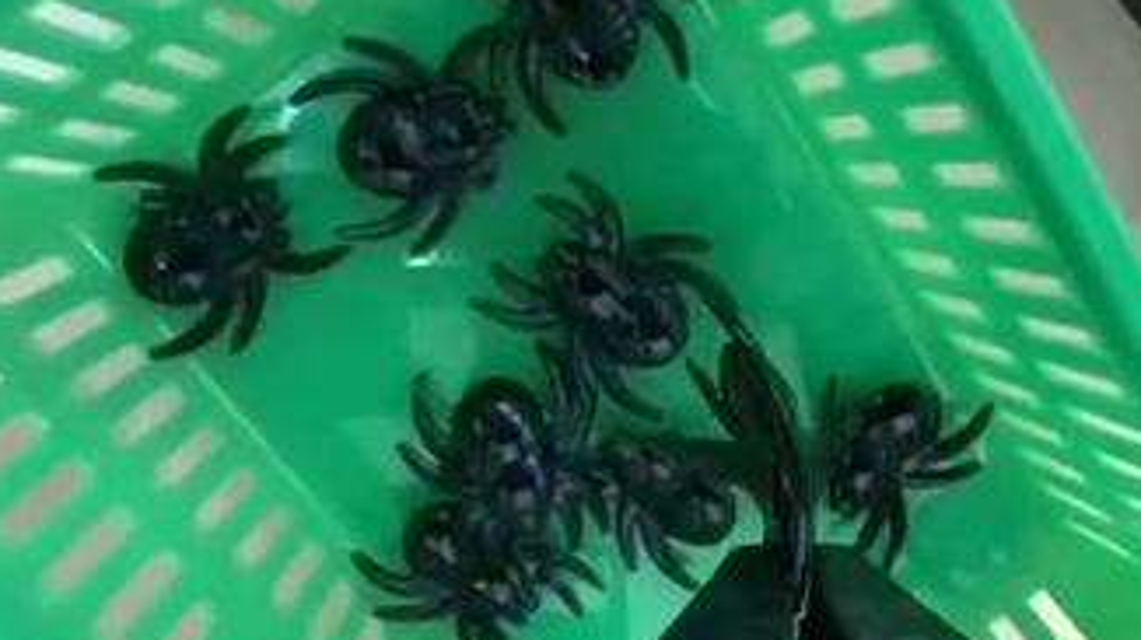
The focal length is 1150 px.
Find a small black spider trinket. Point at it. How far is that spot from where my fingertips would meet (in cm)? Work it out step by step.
Where the fingertips would meet: at (811, 617), depth ≈ 10.9 cm
Small black spider trinket: at (428, 127), depth ≈ 14.8 cm
Ahead = object depth - fingertip depth = 14.8 - 10.9 = 3.9 cm
Right of the fingertips ≈ -4.6 cm
Down from the fingertips ≈ -5.7 cm
Total distance = sqrt(ahead^2 + right^2 + down^2) = sqrt(3.9^2 + (-4.6)^2 + (-5.7)^2) = 8.3 cm
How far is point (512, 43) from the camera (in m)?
0.147
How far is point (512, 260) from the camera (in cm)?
15.6
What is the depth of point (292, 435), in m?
0.158
